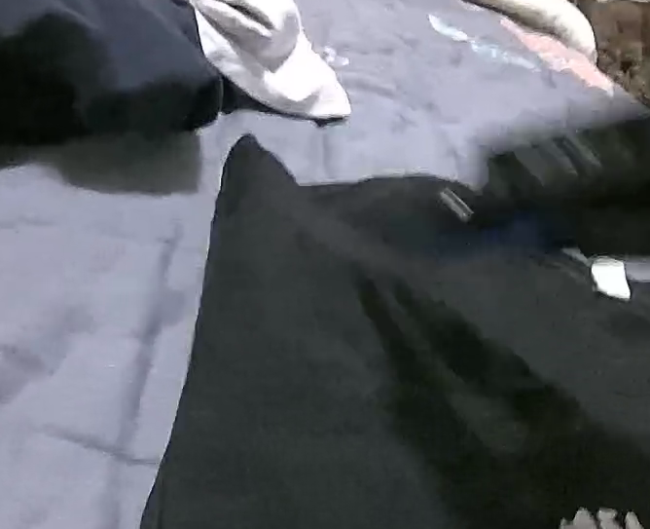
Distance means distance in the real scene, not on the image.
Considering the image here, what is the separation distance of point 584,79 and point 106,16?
957 mm

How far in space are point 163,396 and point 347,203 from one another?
14.9cm

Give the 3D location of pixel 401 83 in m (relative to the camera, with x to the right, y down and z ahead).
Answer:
(0.065, -0.161, 0.625)

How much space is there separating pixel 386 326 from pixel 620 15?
1.35 metres

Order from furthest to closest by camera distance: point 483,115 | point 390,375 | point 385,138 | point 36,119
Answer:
point 483,115 → point 385,138 → point 36,119 → point 390,375

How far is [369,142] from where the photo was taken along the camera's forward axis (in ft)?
1.54

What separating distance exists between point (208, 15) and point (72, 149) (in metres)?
0.13

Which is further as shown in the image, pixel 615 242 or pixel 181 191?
pixel 181 191

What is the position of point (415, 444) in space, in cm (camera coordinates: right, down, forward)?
(2.9, 5.7, 22.7)

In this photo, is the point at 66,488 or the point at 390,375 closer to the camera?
the point at 66,488

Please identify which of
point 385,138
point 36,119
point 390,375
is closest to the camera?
point 390,375

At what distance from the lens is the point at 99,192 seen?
0.30 meters

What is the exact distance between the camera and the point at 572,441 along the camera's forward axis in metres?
0.27

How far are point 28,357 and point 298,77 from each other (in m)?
0.29

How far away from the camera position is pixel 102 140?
33.2cm

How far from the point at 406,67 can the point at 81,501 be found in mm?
569

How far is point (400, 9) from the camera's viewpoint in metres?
0.90

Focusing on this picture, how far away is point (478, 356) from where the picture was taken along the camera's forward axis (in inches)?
10.89

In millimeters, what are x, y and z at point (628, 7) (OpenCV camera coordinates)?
(612, -558, 1356)

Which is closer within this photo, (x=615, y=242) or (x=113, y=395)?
(x=615, y=242)

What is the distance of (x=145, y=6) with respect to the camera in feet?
0.98

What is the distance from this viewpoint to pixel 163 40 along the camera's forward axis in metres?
0.29

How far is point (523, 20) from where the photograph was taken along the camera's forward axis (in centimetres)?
126.3
